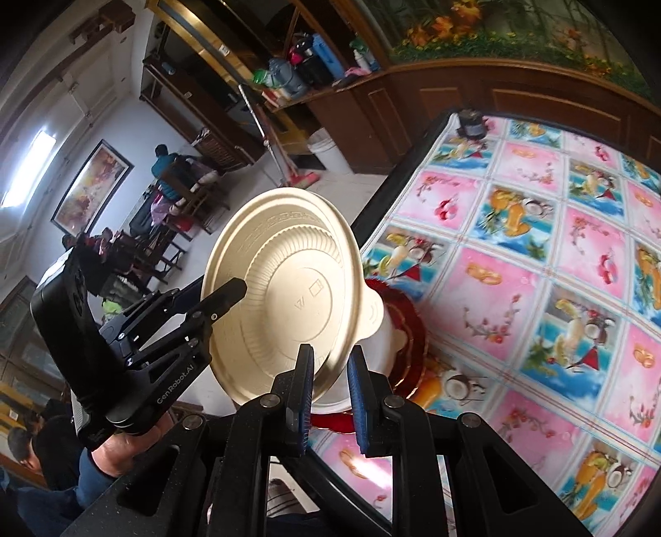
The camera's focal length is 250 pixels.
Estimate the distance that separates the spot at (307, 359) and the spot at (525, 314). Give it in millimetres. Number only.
291
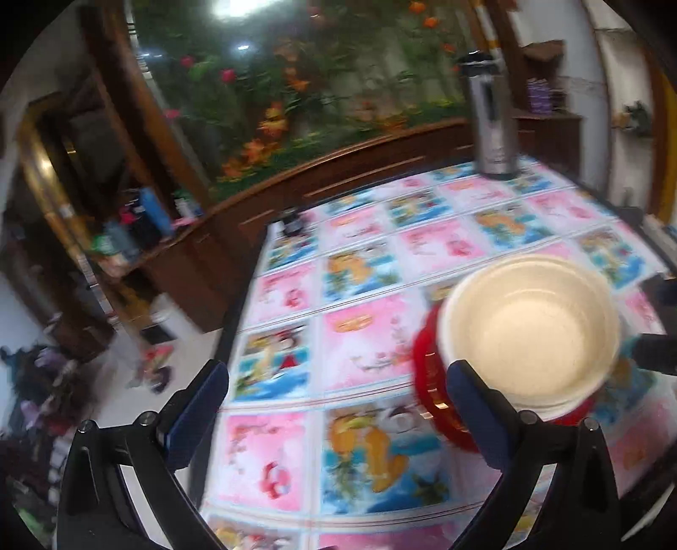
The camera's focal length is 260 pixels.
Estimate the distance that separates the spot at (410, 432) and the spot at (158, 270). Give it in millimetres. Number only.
1702
